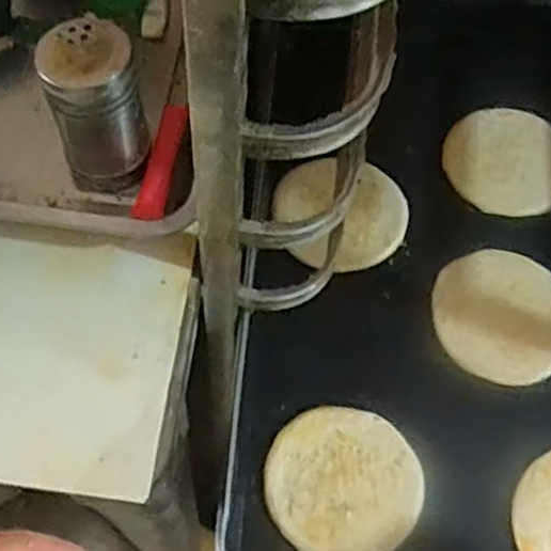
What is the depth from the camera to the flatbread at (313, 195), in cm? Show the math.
Edges: (271, 215), (409, 215)
Physical size parallel to the image plane ~ 12.7 cm
Size in pixels = 409 - 271 = 138 px
Focal length ~ 730 px
Depth = focal length * physical size / size in pixels = 730 * 12.7 / 138 = 67.2 cm
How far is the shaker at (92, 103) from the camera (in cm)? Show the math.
Edges: (70, 18), (128, 188)
Physical size parallel to the image plane ~ 12.5 cm
Size in pixels = sqrt((128 - 70)**2 + (188 - 18)**2) = 180 px
Depth = focal length * physical size / size in pixels = 730 * 12.5 / 180 = 50.7 cm
